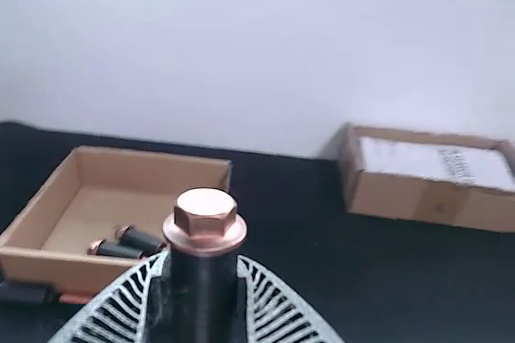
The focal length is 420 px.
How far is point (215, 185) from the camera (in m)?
0.428
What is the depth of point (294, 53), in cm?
46.5
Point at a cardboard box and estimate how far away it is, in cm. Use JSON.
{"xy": [102, 188], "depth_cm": 43.2}
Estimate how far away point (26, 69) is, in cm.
50.1
